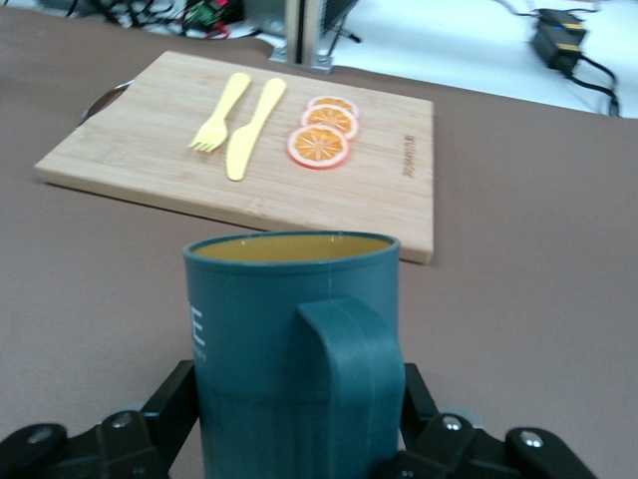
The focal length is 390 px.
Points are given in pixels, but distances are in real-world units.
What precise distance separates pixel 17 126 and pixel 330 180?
30.7 centimetres

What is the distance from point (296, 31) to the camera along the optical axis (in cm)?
47.6

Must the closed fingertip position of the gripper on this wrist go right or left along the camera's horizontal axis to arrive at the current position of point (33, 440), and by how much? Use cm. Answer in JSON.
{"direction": "left", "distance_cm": 6.5}

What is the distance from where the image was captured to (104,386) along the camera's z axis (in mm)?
220

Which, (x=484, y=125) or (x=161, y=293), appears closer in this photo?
(x=161, y=293)

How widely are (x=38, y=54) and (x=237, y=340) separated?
0.541 metres

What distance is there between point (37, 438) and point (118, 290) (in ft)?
0.574

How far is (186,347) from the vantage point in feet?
0.791

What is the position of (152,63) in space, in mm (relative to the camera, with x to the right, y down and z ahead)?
(-211, -223, 475)

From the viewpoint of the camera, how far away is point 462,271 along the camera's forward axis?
12.04 inches

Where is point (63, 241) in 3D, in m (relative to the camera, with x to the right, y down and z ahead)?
(-0.192, -0.001, 0.284)

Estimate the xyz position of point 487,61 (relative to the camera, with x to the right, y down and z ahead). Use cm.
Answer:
(26.2, -28.8, 60.6)

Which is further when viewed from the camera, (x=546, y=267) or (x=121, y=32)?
(x=121, y=32)

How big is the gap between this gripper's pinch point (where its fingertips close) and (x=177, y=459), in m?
0.091

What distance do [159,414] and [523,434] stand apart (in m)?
0.104

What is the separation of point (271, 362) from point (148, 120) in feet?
1.122

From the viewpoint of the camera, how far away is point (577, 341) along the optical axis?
0.901 ft

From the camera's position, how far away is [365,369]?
8.9 centimetres

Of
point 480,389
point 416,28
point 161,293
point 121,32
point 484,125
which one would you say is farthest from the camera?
point 416,28

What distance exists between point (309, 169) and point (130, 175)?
0.493ft

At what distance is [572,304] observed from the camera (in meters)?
0.296

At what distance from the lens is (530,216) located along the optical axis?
0.361 metres

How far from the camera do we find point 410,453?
90 millimetres

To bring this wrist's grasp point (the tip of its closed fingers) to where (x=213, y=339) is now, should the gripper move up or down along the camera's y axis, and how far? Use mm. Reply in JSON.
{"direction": "up", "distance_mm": 35}

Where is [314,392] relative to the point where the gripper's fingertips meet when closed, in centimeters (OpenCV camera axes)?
(0.8, -2.2, -6.1)

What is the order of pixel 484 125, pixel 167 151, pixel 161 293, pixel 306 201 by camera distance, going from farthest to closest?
pixel 484 125 → pixel 167 151 → pixel 306 201 → pixel 161 293

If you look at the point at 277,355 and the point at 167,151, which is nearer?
the point at 277,355
